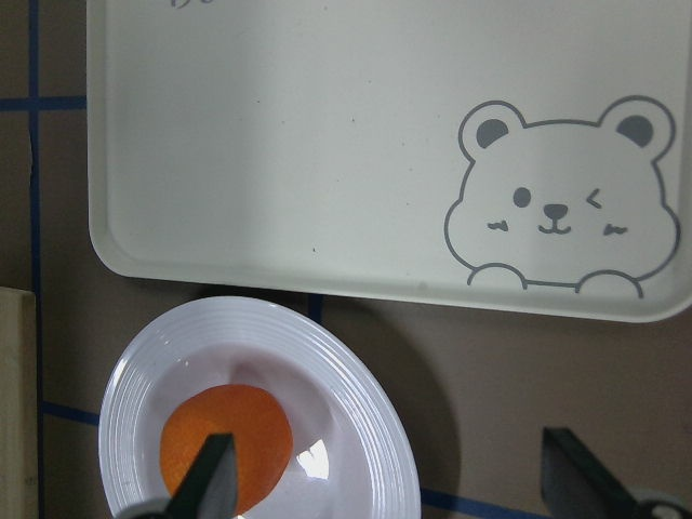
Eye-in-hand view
**Picture-wise, does getting the plate @ (351,467) to the wooden cutting board @ (17,305) require moving it down or up? Return JSON.**
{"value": "up"}

**If someone slid the tray @ (479,154) over to the plate @ (351,467), would it travel up or down in the frame? Return JSON.**
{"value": "down"}

**Which horizontal direction must the wooden cutting board @ (17,305) itself travel to be centred in the picture? Return JSON.**
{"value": "right"}

**which direction does the tray @ (479,154) need to be dragged to reach the plate @ (351,467), right or left? Return JSON.**
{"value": "left"}

**Would a straight-line move of 30 centimetres from the gripper's fingertips be too short to reach the orange @ (241,410)? Return JSON.**
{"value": false}

**Would the gripper fingertips undershoot the tray @ (479,154) given a forward move of 7 centimetres? Return JSON.**
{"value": true}

